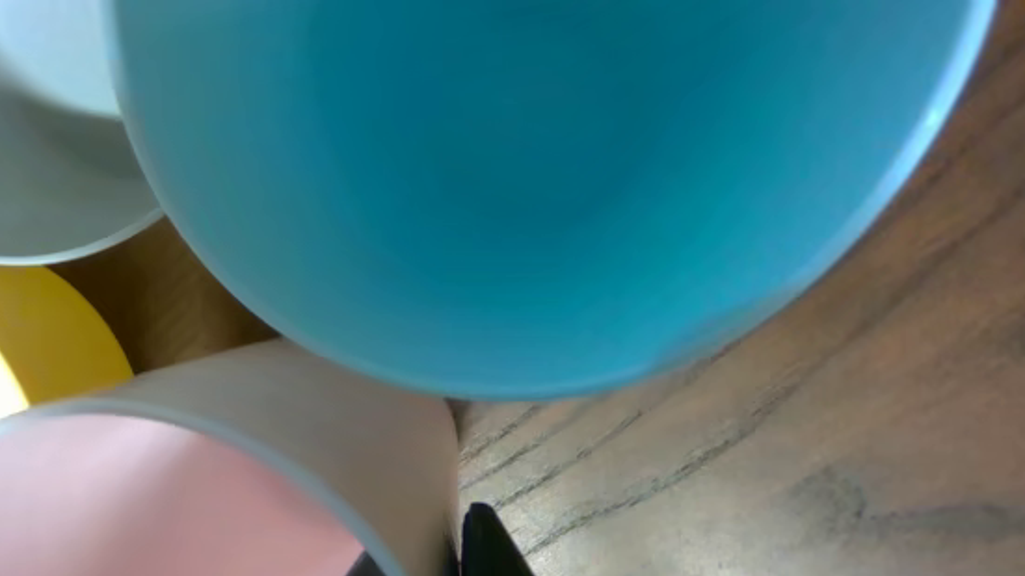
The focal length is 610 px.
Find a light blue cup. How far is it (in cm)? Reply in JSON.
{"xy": [514, 192], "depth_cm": 13.0}
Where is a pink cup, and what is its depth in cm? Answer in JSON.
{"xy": [138, 530], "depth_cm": 12.2}
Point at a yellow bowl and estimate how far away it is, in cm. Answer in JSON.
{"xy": [15, 318], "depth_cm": 12.2}
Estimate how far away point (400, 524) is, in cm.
7.7
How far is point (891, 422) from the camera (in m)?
0.130
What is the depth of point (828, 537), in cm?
13.7
